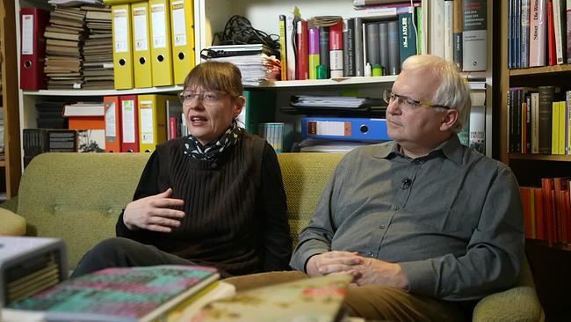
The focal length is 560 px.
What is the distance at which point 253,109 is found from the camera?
2.38 m

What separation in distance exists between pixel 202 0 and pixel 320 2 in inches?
20.9

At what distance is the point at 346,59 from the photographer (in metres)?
2.29

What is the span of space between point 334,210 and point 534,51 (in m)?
0.94

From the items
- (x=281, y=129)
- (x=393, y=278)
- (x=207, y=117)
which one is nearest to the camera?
(x=393, y=278)

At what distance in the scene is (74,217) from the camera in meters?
2.17

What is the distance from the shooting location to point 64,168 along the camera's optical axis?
2250 mm

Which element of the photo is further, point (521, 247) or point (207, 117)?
point (207, 117)

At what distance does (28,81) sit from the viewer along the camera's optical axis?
8.76 feet

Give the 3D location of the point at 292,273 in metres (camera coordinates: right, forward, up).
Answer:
(0.02, 1.56, -0.32)

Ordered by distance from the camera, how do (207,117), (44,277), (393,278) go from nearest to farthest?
(44,277) → (393,278) → (207,117)

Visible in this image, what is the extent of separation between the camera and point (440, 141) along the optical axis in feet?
5.44

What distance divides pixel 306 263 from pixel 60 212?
3.72ft

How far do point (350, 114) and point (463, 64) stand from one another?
1.59ft

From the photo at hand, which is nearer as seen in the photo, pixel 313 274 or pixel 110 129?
pixel 313 274

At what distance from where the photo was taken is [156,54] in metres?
2.49

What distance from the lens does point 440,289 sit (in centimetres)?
141

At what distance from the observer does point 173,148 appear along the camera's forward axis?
1.88m

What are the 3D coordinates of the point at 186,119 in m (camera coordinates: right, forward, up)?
(-0.33, 1.84, 0.14)

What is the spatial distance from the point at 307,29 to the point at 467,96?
886mm

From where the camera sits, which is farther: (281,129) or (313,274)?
(281,129)

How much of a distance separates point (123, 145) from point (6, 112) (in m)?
0.63

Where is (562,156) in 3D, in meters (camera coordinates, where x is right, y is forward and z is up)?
(0.98, 1.96, 0.02)
